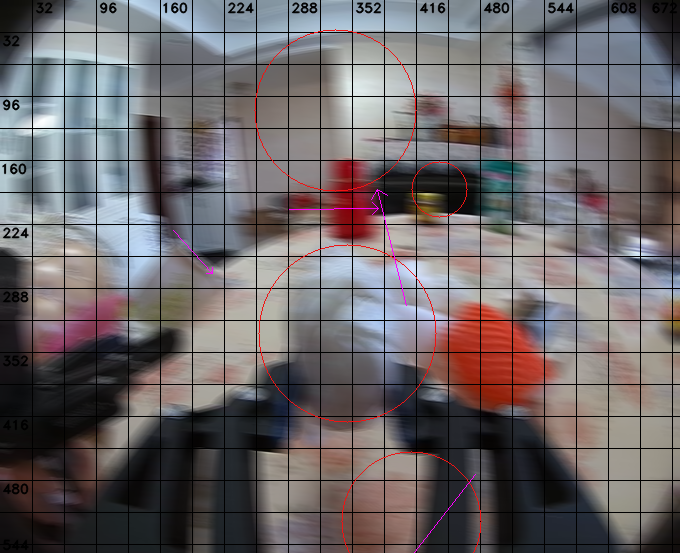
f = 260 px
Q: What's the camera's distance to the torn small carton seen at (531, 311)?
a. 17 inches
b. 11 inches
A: b.
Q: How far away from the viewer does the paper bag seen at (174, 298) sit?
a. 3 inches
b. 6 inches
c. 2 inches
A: b.
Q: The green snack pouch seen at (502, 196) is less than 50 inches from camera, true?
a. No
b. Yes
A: b.
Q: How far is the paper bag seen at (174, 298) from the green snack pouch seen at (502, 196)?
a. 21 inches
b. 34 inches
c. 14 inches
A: b.
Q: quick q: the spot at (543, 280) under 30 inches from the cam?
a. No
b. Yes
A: b.
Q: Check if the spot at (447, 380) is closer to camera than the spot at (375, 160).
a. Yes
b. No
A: a.
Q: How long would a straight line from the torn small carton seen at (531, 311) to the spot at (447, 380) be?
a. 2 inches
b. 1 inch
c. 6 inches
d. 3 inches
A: c.
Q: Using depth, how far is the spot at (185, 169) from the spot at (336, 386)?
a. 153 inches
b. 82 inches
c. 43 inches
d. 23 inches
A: a.
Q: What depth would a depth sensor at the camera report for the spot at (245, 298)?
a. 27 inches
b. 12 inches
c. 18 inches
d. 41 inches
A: c.
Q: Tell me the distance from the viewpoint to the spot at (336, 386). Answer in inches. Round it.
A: 4 inches
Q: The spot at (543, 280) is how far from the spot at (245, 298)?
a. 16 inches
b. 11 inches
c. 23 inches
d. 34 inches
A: c.
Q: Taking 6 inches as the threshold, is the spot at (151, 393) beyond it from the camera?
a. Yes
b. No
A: a.
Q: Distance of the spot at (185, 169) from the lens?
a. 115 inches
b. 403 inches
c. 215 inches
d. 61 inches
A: a.
